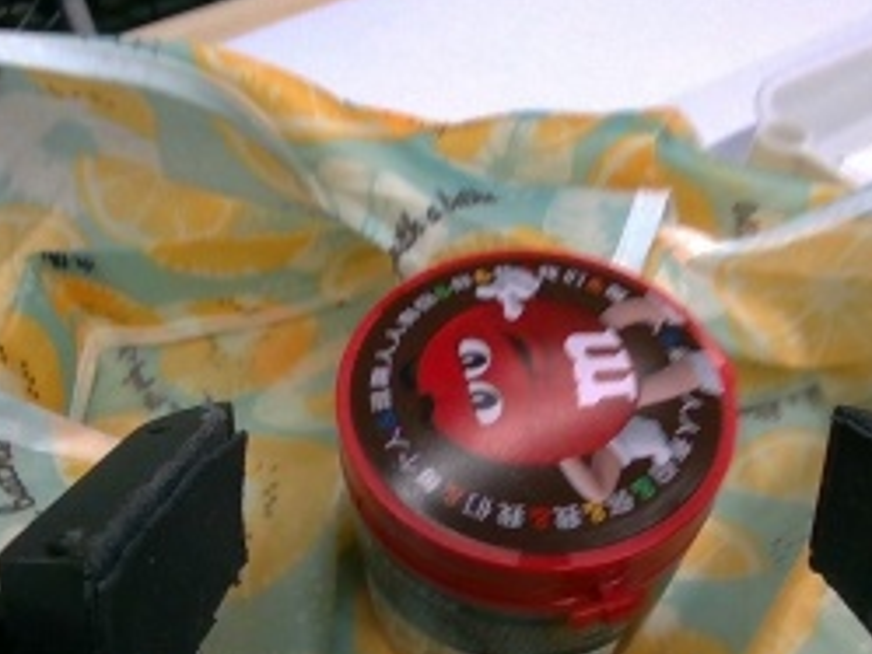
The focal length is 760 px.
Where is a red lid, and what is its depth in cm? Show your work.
Location: (537, 389)
Opposite edges: (339, 403), (727, 458)
Span in the image = √((727 - 339)² + (458 - 403)²) = 392 px
Real span ≈ 6.0 cm
Depth = focal length × real span / span in the image = 760 × 6.0 / 392 = 11.6 cm
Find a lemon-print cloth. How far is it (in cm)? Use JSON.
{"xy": [103, 225], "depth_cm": 19.5}
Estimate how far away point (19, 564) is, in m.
0.062
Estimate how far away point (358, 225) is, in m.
0.154
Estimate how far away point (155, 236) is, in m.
0.190
